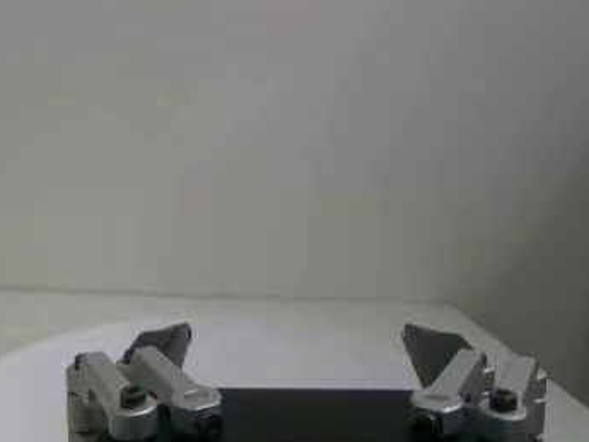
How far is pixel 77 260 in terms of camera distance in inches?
24.45

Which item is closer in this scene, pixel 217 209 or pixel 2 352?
pixel 2 352

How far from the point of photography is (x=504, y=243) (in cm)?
68.5

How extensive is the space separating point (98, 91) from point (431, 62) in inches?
14.71

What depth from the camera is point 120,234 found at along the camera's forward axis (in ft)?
2.043

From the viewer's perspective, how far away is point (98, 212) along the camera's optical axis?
0.616 metres

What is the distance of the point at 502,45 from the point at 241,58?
0.301m

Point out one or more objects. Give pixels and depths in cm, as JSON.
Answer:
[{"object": "flat plate", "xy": [12, 401], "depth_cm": 33.8}]

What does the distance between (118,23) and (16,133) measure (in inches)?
6.46

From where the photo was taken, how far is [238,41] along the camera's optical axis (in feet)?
1.987

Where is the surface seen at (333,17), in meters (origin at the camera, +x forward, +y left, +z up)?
(0.615, -0.043, 0.225)

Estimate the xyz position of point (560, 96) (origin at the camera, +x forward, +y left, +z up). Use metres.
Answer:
(0.665, -0.313, 0.147)

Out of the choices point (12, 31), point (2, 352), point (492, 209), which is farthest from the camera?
point (492, 209)

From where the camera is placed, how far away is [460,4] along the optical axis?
2.070 feet

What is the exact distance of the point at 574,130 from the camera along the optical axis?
0.674 meters

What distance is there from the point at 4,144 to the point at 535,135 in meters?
0.605

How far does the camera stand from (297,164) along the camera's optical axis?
2.086 feet

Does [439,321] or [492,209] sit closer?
[439,321]
